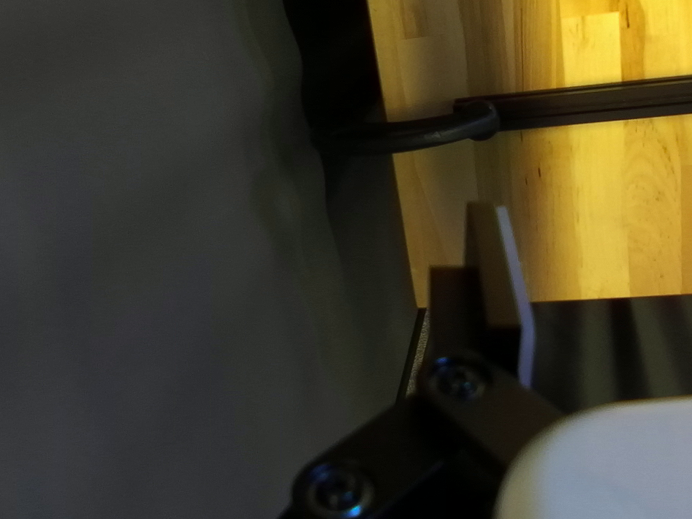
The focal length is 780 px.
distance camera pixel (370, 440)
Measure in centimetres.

about 10.1 cm

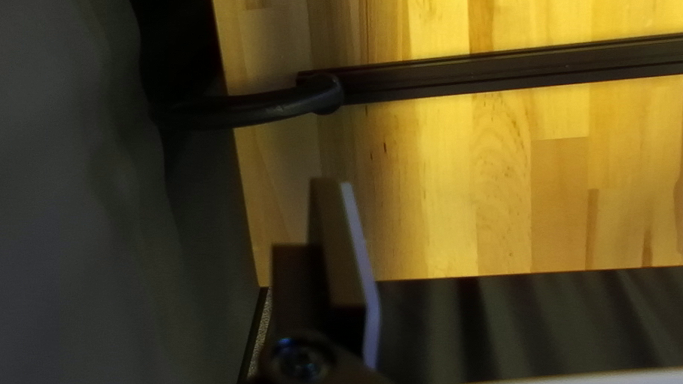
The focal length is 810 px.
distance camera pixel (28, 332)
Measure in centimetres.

about 42.7 cm

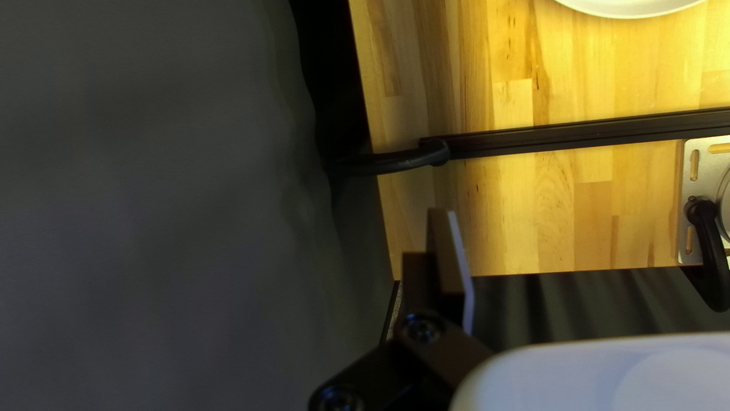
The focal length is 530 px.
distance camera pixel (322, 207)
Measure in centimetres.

about 63.0 cm

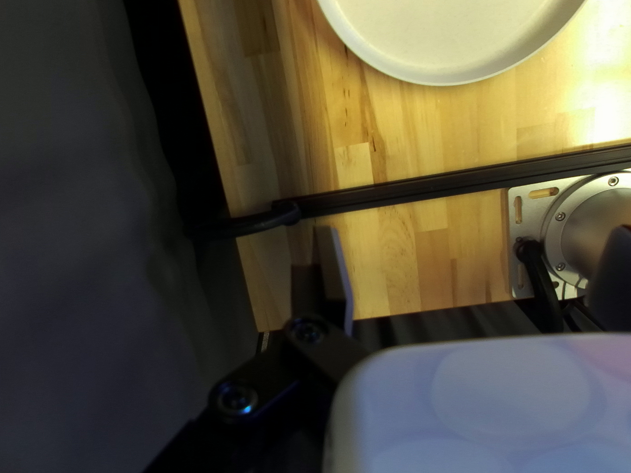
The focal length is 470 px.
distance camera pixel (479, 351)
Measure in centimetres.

about 7.8 cm

